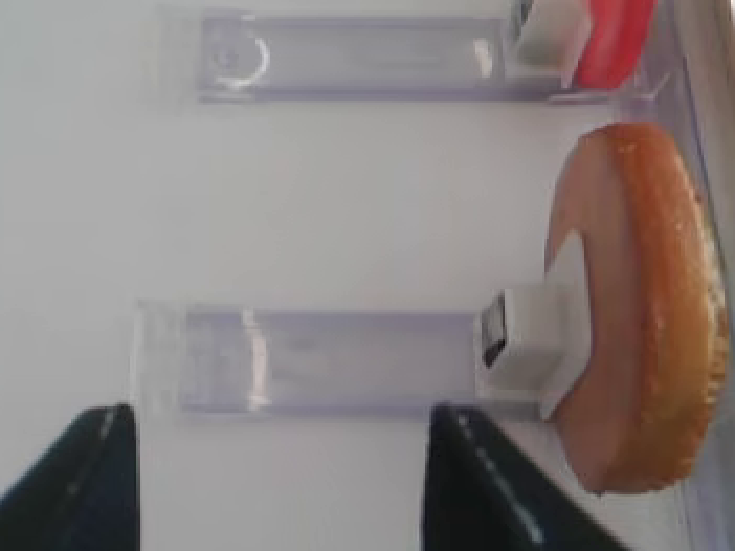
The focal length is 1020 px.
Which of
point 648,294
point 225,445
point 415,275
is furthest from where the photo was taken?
point 415,275

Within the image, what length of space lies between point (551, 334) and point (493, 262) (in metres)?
0.060

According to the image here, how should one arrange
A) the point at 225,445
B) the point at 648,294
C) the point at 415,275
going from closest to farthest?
the point at 648,294 → the point at 225,445 → the point at 415,275

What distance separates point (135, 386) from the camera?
316 millimetres

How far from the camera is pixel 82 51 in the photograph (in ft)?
1.187

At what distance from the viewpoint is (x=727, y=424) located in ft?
1.062

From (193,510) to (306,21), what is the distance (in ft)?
0.585

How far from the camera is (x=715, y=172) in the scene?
1.172 feet

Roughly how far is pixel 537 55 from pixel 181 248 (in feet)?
0.452

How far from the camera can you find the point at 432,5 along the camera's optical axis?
1.240ft

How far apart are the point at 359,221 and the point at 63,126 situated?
4.29 inches

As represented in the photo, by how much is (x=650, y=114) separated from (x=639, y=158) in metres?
0.124

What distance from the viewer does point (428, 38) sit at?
1.221ft

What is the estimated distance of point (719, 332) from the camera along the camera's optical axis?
0.234 metres

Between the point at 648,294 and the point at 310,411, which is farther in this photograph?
the point at 310,411

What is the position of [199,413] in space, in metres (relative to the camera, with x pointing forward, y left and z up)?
(0.315, 0.051, -0.042)

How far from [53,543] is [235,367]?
237 millimetres

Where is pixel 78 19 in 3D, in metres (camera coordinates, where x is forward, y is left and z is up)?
(0.367, 0.106, 0.094)

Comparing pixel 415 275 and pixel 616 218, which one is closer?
pixel 616 218

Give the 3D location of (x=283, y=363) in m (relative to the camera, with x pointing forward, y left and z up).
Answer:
(0.322, 0.026, -0.028)

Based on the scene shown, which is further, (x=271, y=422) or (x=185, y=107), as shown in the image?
(x=185, y=107)

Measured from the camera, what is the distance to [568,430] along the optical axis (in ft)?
0.946

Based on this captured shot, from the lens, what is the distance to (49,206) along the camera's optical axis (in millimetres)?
338
